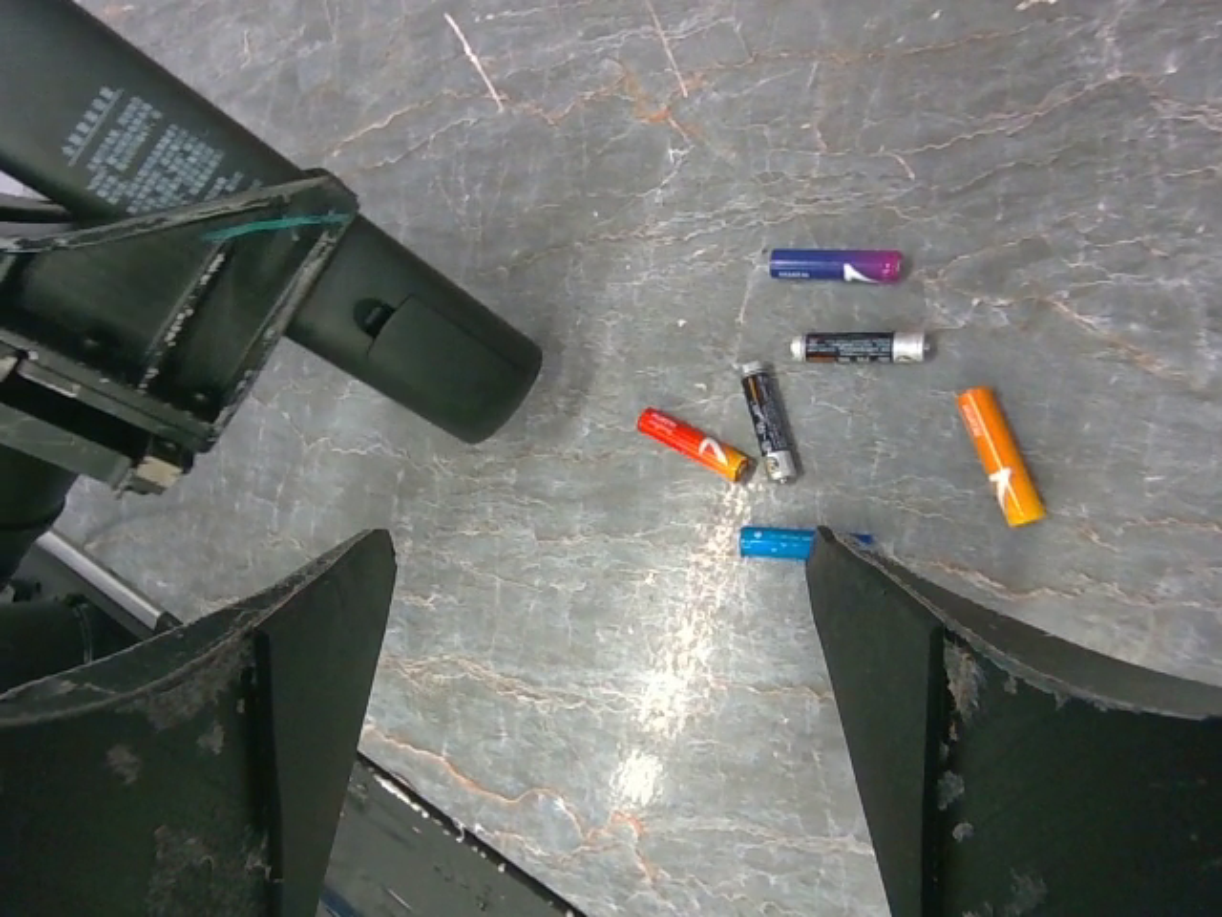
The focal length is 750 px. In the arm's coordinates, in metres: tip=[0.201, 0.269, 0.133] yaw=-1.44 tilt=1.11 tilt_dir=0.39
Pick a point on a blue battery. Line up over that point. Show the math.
Blue battery: at (757, 543)
Where the gripper would land: (761, 564)
Offset right in the picture ≈ 0.001 m
Offset up in the picture ≈ 0.007 m
Picture right, in the arm's axes = (cos(yaw), sin(yaw)) = (cos(-1.44), sin(-1.44)) = (0.130, -0.991)
Picture up, in the arm's axes = (-sin(yaw), cos(yaw)) = (0.991, 0.130)
Move = offset right * picture right + offset up * picture up = 0.001 * (0.130, -0.991) + 0.007 * (0.991, 0.130) = (0.007, 0.000) m
Target = tip + move = (0.201, 0.269) + (0.007, 0.000) = (0.208, 0.269) m
Distance to move = sqrt(0.007^2 + 0.000^2) = 0.007 m
Already lined up (within 0.02 m)? 0.007 < 0.02, so yes
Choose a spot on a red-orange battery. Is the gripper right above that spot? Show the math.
Red-orange battery: at (707, 449)
Where the gripper would land: (761, 564)
Offset right in the picture ≈ -0.015 m
Offset up in the picture ≈ 0.040 m
Picture right, in the arm's axes = (cos(yaw), sin(yaw)) = (cos(-1.44), sin(-1.44)) = (0.130, -0.991)
Picture up, in the arm's axes = (-sin(yaw), cos(yaw)) = (0.991, 0.130)
Move = offset right * picture right + offset up * picture up = -0.015 * (0.130, -0.991) + 0.040 * (0.991, 0.130) = (0.038, 0.020) m
Target = tip + move = (0.201, 0.269) + (0.038, 0.020) = (0.239, 0.289) m
Distance to move = sqrt(0.038^2 + 0.020^2) = 0.043 m
Lined up (within 0.02 m)? 0.043 >= 0.02, so no
